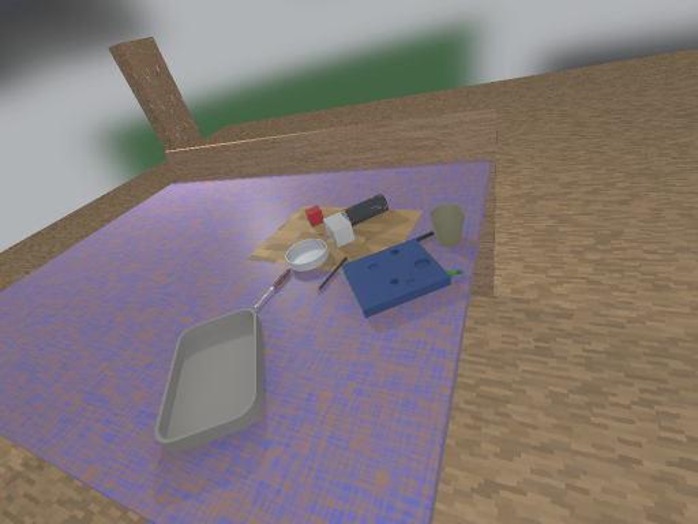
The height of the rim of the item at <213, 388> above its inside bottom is 26 mm.
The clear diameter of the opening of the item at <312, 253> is 107 mm.
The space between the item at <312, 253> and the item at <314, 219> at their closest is 105 mm.
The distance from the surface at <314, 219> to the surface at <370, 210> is 175 mm.
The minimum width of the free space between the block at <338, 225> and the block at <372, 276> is 113 mm.
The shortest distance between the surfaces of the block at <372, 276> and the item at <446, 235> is 44 mm.
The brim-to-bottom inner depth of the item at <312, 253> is 18 mm.
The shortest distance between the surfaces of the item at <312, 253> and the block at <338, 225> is 27 mm.
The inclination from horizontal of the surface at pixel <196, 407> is 0 degrees.
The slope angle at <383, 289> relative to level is 2 degrees.
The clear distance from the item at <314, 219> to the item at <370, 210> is 68 mm.
